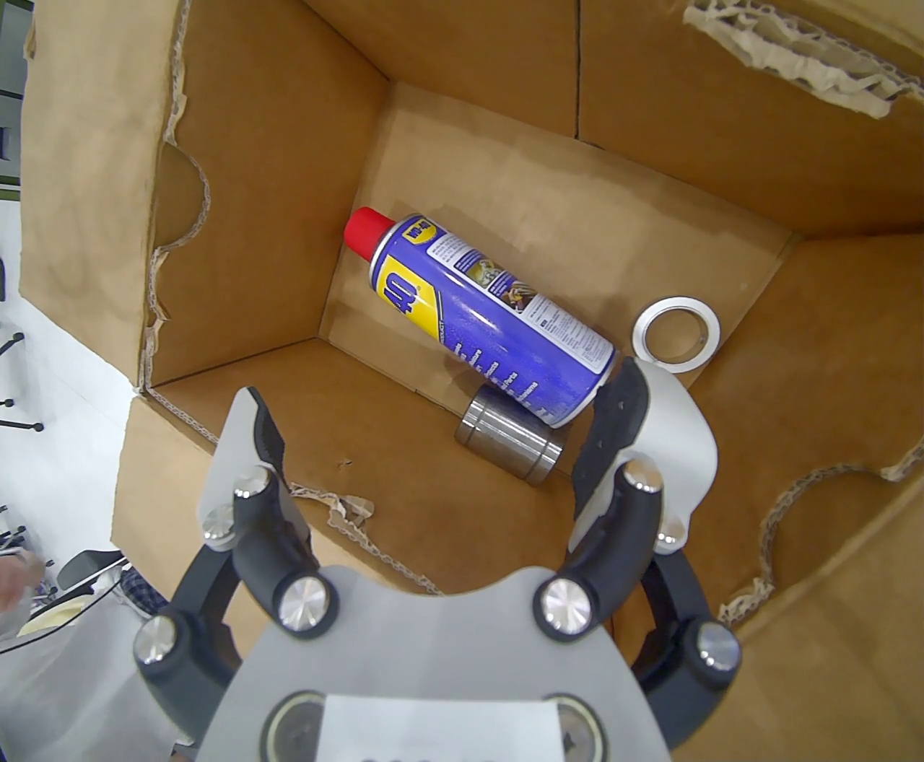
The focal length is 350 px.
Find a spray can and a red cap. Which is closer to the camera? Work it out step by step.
Spray can: pixel (534, 350), depth ≈ 20.0 cm
Red cap: pixel (367, 226), depth ≈ 22.8 cm
Comparison: 20.0 < 22.8
Answer: spray can
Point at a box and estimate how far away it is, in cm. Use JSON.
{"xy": [601, 149], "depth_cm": 20.8}
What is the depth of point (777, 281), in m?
0.19
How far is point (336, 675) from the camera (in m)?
0.05
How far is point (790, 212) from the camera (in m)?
0.16
